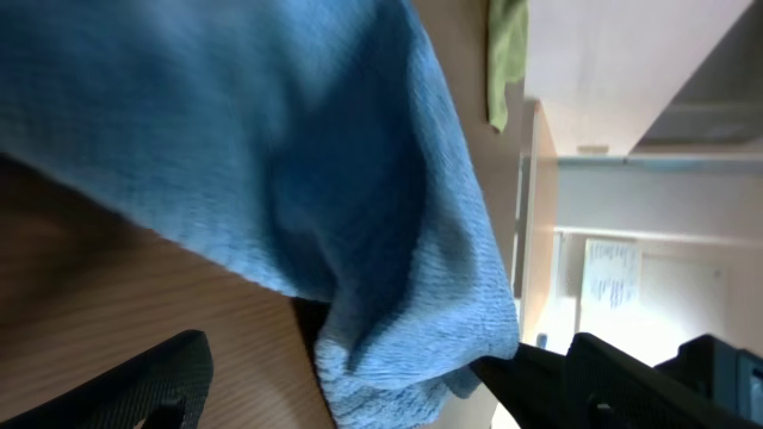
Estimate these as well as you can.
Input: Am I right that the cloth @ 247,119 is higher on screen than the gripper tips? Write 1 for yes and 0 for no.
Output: 1
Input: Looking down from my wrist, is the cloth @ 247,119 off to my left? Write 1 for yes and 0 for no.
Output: 1
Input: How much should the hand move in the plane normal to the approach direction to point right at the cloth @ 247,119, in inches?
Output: left: 2.0 in; up: 1.6 in
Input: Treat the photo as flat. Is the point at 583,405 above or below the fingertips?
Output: below
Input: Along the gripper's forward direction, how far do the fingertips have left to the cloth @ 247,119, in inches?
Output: 3.1 in
